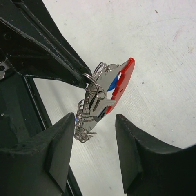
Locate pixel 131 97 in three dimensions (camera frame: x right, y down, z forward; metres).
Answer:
(0.073, -0.002, 0.348)

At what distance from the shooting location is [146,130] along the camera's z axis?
32.6 centimetres

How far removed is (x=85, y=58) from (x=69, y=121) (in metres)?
0.292

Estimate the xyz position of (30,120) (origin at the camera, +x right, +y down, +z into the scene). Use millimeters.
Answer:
(-159, 54, 378)

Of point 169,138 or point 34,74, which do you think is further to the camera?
point 169,138

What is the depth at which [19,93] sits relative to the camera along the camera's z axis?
1.312 ft

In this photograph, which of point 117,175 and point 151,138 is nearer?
point 151,138

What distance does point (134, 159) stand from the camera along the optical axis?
0.074 meters

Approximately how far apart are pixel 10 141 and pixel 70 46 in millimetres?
335

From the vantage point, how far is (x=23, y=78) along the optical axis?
1.347 feet

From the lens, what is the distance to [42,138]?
8.7 centimetres

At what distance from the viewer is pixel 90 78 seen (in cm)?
13.1

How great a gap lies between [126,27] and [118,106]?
19.9cm

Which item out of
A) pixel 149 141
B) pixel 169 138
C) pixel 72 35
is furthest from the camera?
pixel 72 35

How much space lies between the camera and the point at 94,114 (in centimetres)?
15.5

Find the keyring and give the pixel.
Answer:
(109, 91)

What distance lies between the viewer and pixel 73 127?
142 millimetres

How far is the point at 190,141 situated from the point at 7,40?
33.5cm
